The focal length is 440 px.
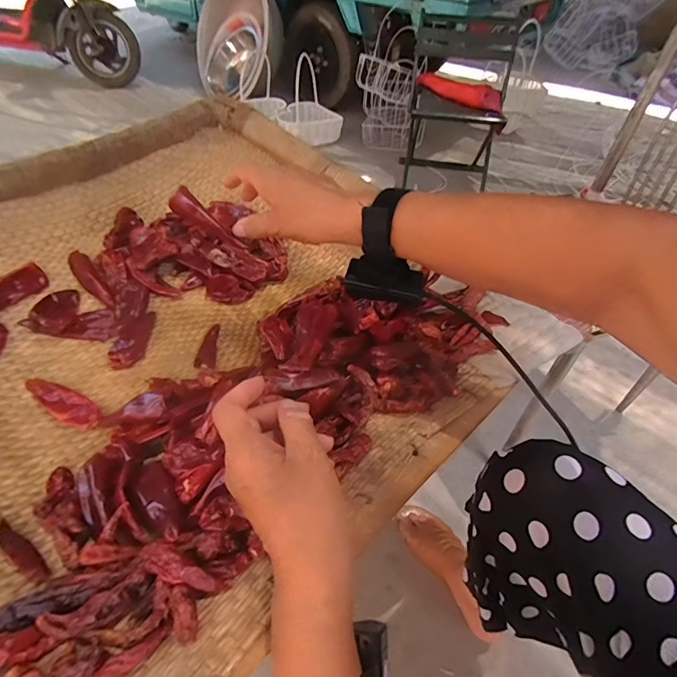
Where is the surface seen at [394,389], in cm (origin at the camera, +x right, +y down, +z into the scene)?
(5.2, 4.7, 40.9)

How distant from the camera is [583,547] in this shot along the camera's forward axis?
370mm

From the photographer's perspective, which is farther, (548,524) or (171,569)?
(548,524)

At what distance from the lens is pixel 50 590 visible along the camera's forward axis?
11.20 inches

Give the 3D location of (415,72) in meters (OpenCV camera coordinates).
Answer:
(0.306, -1.063, 1.746)

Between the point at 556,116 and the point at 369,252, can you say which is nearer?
the point at 369,252

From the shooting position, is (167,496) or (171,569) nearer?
(171,569)

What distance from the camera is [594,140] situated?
1.987 metres

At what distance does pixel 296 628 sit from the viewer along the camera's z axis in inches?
9.02

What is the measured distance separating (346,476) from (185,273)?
1.179ft

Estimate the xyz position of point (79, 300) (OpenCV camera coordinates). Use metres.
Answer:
(-0.313, -0.047, 0.527)

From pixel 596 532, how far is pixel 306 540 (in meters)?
0.268

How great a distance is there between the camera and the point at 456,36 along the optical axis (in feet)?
5.369

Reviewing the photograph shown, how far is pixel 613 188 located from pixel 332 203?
1885mm

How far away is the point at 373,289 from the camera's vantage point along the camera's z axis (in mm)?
391

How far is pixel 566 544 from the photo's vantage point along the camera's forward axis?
1.237 feet

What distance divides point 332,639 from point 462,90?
175.3 cm

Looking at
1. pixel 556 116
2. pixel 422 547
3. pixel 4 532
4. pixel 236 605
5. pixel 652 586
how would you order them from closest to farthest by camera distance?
pixel 236 605, pixel 4 532, pixel 652 586, pixel 422 547, pixel 556 116

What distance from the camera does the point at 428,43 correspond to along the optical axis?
5.482 feet

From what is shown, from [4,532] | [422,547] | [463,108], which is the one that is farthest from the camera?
[463,108]

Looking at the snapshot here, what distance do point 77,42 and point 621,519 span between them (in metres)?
2.925

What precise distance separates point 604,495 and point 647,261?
22.5 centimetres

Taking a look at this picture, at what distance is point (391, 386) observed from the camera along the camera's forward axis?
40.9 centimetres
